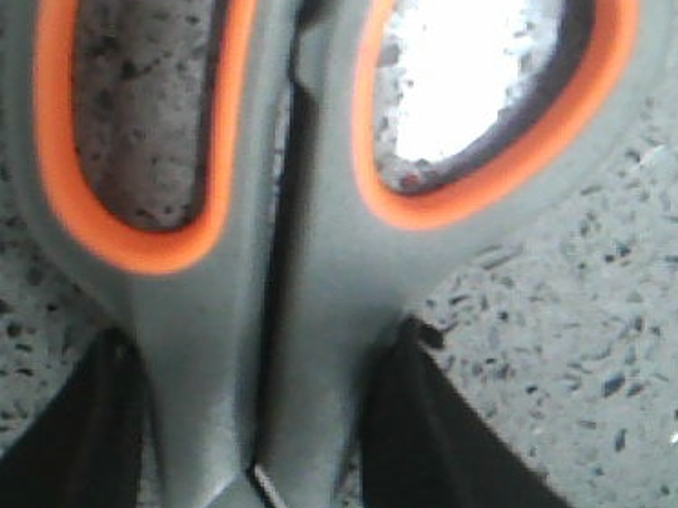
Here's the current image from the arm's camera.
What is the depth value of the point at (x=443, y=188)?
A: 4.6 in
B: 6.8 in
A
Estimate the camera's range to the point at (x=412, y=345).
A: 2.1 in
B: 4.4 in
B
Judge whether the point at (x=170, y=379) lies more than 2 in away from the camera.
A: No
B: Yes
B
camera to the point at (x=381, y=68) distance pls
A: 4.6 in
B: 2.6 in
A
